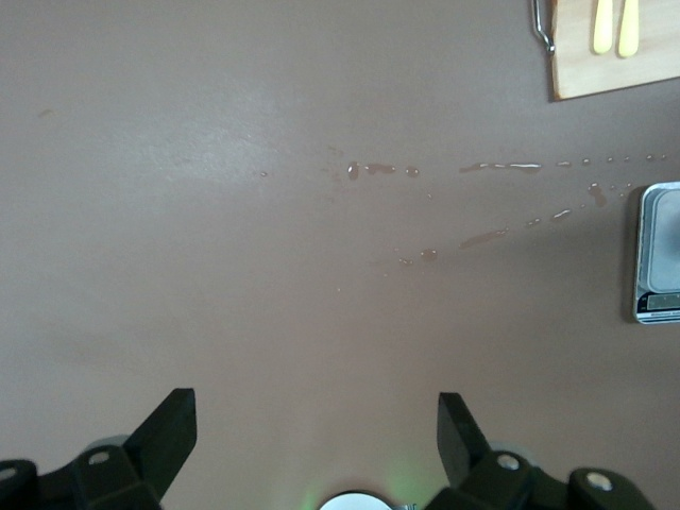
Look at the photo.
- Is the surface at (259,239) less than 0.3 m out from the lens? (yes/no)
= no
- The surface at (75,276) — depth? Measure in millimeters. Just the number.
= 625
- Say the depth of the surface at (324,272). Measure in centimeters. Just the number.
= 61.3
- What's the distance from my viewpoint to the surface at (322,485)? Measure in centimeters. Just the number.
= 69.8
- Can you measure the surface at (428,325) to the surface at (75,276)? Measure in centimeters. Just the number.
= 54.4
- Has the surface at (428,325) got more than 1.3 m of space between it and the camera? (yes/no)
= no
